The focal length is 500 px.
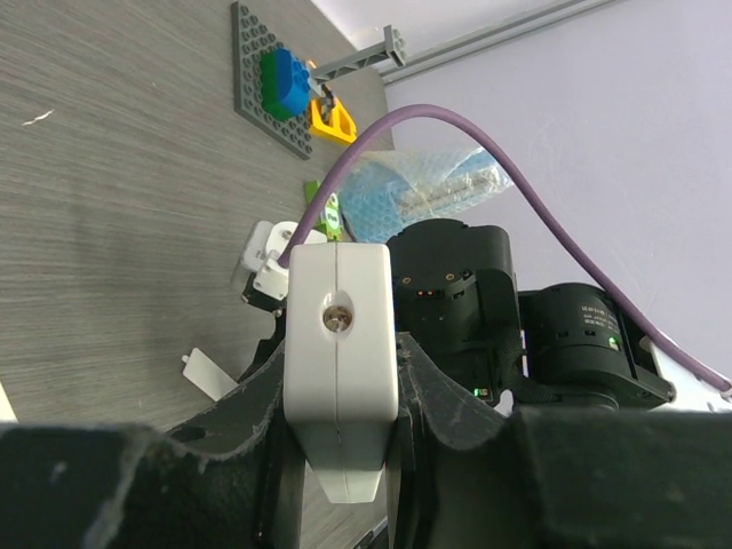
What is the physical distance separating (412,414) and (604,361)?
0.218 meters

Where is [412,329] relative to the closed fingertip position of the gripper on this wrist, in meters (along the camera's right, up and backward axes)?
(0.029, -0.011, -0.116)

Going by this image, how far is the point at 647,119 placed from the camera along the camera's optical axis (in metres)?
0.801

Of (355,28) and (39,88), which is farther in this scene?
(355,28)

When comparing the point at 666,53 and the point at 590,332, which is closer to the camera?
the point at 590,332

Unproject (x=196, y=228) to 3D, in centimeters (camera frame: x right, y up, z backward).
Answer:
(-13.8, 3.8, -40.0)

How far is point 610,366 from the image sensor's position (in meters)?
0.264

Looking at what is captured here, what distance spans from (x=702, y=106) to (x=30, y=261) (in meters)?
0.909

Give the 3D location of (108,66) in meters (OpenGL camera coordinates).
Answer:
(-0.185, 0.149, -0.350)

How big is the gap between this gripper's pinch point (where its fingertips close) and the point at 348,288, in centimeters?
5.8

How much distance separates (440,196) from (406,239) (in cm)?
37.3

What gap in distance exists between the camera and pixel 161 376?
33.9 centimetres

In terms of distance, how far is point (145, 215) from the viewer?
35.4 centimetres

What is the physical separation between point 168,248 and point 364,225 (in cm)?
32.5

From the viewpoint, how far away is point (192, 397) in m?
0.361

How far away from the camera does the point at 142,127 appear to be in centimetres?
36.8

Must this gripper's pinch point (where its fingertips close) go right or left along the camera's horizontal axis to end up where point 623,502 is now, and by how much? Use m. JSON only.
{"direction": "right", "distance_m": 0.021}

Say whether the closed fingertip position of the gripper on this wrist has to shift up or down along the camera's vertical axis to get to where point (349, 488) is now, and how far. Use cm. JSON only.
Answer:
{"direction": "down", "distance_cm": 4.4}

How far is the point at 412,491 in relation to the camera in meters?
0.082

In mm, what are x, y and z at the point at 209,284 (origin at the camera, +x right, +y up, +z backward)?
(-127, -8, -402)

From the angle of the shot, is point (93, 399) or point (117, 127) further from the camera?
point (117, 127)

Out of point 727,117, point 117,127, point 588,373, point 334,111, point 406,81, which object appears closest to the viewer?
point 588,373

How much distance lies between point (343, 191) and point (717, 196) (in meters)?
0.581

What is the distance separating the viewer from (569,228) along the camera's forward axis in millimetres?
841

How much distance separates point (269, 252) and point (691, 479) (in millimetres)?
254

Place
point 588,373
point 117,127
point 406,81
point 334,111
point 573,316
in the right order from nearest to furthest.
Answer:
point 588,373, point 573,316, point 117,127, point 334,111, point 406,81

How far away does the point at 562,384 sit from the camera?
0.886 feet
